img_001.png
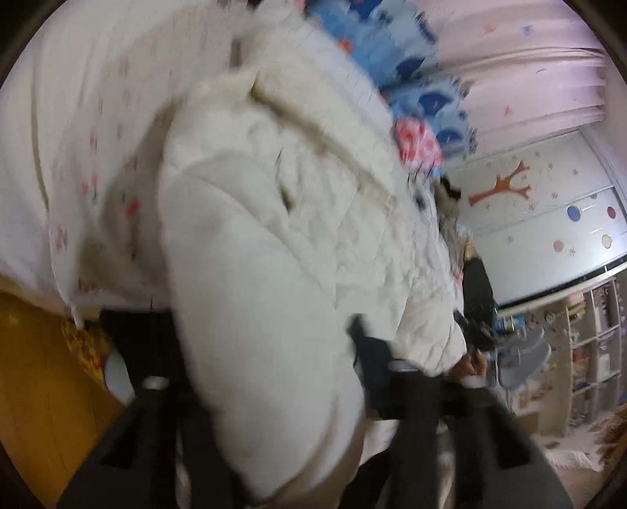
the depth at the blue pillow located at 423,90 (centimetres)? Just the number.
94.5
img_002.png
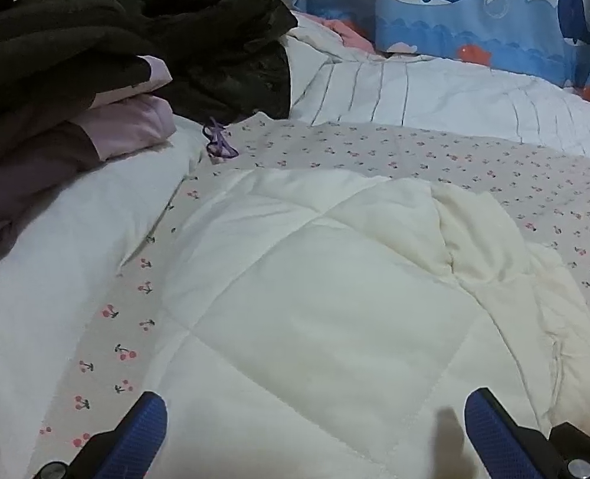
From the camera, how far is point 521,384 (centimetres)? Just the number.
12.9
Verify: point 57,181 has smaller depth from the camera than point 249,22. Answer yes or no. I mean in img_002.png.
Yes.
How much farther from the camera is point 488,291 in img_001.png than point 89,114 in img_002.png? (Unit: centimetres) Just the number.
100.8
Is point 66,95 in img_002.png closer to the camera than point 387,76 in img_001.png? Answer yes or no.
Yes.
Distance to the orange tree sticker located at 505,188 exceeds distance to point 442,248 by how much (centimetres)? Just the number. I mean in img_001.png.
39.1
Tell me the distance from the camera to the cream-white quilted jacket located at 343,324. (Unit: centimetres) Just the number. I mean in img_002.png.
13.2
